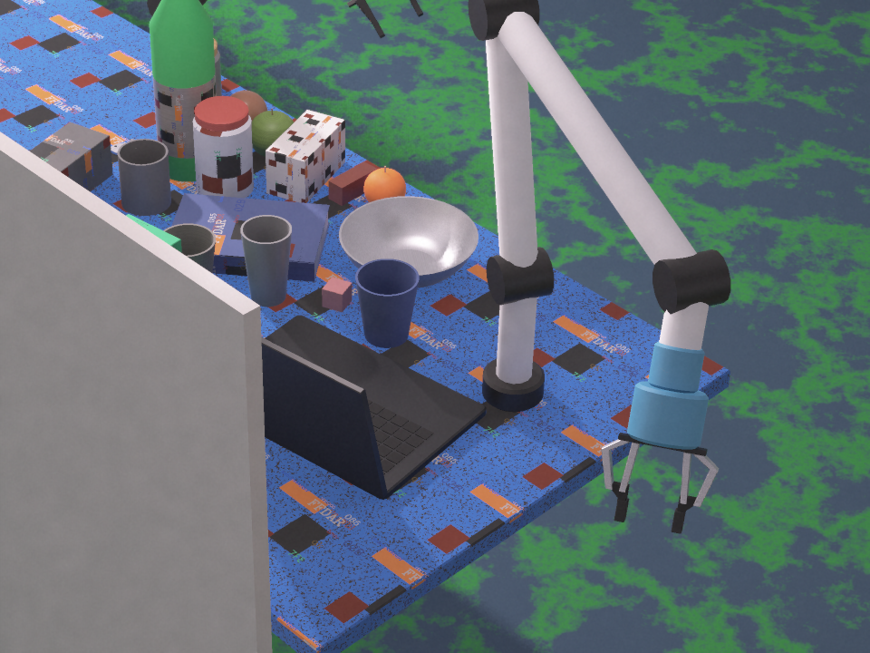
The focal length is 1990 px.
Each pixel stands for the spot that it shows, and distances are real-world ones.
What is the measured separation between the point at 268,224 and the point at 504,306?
0.39 meters

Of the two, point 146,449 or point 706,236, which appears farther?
point 706,236

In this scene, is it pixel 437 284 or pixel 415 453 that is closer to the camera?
pixel 415 453

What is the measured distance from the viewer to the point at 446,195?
4190 mm

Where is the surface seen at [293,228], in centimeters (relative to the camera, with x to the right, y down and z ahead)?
(-19.4, -13.5, 272.6)

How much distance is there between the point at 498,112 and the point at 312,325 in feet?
1.46

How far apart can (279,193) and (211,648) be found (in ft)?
2.94

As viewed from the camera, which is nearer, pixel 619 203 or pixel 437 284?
pixel 619 203

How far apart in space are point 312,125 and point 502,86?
2.084 feet

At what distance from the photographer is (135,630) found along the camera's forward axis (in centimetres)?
224.1

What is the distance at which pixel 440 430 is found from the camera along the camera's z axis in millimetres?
2422

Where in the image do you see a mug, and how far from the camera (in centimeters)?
[144,177], 275.7 centimeters

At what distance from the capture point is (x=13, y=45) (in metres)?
3.17

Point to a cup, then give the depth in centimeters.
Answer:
(386, 300), 250.9 centimeters

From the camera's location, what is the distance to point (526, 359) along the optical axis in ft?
8.02

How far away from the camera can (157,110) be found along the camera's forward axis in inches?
111.03

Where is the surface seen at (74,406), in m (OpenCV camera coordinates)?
(-0.382, 0.085, 2.112)

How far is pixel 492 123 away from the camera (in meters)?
2.31

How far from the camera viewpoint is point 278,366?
89.33 inches
